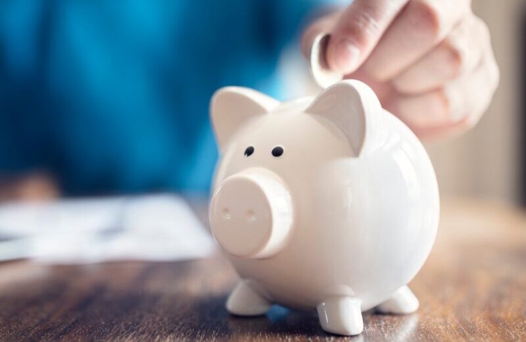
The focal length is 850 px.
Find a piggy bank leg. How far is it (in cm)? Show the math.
Position in the image: (341, 316)
Edges: (317, 308), (363, 322)
Apparent size = sqrt((363 - 317)**2 + (322 - 308)**2) = 48 px
Actual size ~ 2.0 cm
Depth = focal length * actual size / apparent size = 850 * 2.0 / 48 = 35.4 cm
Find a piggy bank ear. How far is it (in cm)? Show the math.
Position in the image: (351, 112)
Edges: (327, 88), (376, 139)
Apparent size = sqrt((376 - 327)**2 + (139 - 88)**2) = 71 px
Actual size ~ 2.9 cm
Depth = focal length * actual size / apparent size = 850 * 2.9 / 71 = 34.7 cm
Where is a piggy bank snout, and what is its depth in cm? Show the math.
Position in the image: (252, 214)
Edges: (247, 257), (256, 168)
Apparent size = sqrt((256 - 247)**2 + (257 - 168)**2) = 89 px
Actual size ~ 3.6 cm
Depth = focal length * actual size / apparent size = 850 * 3.6 / 89 = 34.4 cm
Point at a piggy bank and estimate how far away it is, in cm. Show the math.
Position in the image: (320, 202)
Edges: (245, 88), (395, 313)
Apparent size = sqrt((395 - 245)**2 + (313 - 88)**2) = 270 px
Actual size ~ 11.3 cm
Depth = focal length * actual size / apparent size = 850 * 11.3 / 270 = 35.6 cm
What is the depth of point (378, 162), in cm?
35.5
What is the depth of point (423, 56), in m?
0.459
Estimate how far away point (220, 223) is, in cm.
35.3
